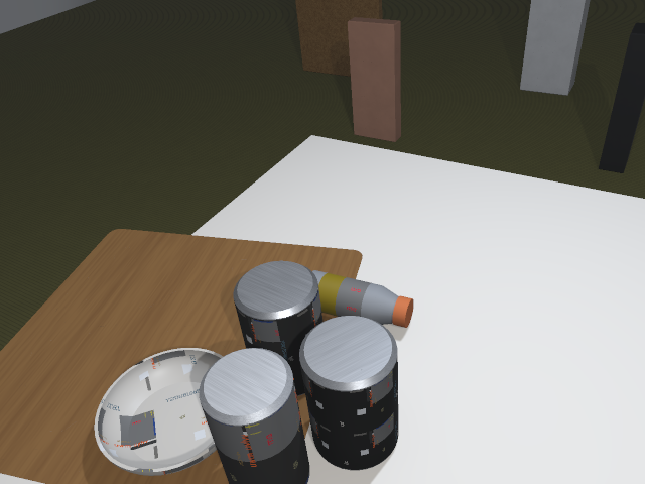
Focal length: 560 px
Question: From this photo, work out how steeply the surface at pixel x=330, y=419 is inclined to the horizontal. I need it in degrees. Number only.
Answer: 90

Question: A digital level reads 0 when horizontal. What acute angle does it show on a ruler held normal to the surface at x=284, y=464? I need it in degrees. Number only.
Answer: 0

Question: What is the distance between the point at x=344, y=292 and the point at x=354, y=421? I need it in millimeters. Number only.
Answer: 177

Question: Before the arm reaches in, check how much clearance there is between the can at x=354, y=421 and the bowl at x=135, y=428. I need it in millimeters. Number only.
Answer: 59

